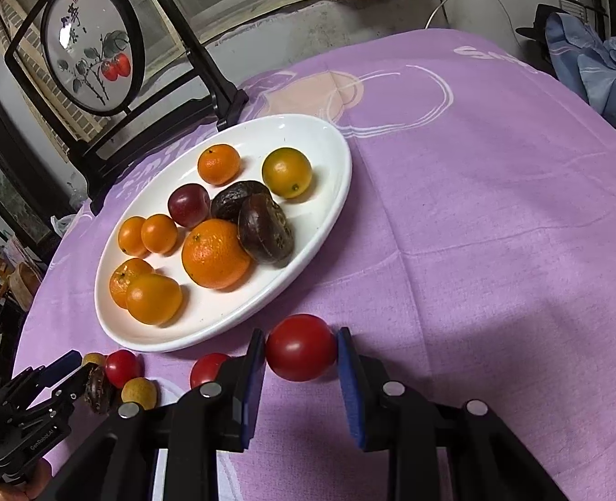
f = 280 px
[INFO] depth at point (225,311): 0.17 m
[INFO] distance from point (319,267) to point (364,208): 0.05 m
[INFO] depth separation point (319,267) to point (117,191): 0.27 m
